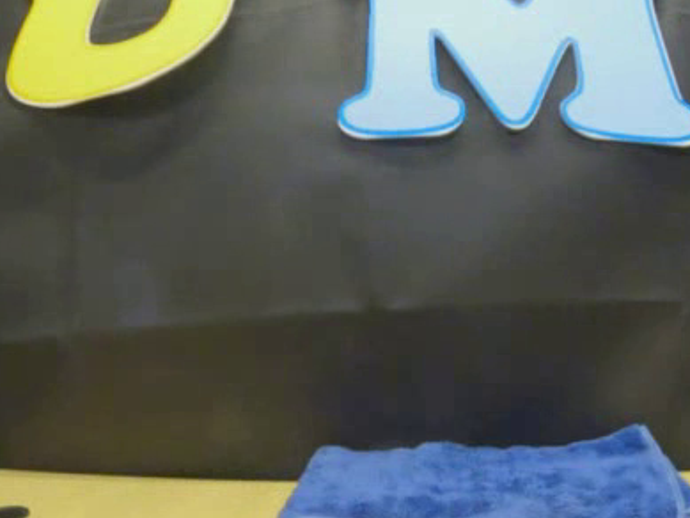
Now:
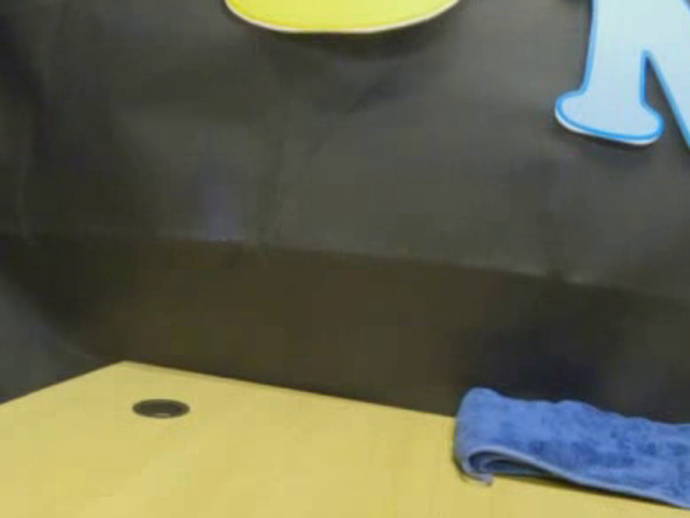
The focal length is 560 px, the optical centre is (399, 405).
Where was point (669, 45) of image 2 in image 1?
[461, 18]
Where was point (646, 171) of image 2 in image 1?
[457, 163]
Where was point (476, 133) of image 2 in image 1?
[259, 168]
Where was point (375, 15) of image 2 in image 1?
[141, 67]
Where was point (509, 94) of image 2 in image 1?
[293, 116]
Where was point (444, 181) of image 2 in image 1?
[235, 228]
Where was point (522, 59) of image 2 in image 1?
[303, 75]
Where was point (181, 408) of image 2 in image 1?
[23, 514]
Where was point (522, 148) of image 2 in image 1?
[313, 171]
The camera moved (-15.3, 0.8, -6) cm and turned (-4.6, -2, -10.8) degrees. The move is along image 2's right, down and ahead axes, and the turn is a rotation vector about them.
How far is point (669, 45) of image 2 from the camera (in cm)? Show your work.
Match in image 1: (461, 18)
Lens distortion: too large to triangulate
Depth by eye ≈ 48.3 cm
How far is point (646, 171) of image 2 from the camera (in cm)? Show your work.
Match in image 1: (457, 163)
Lens distortion: too large to triangulate
Depth by eye ≈ 54.0 cm
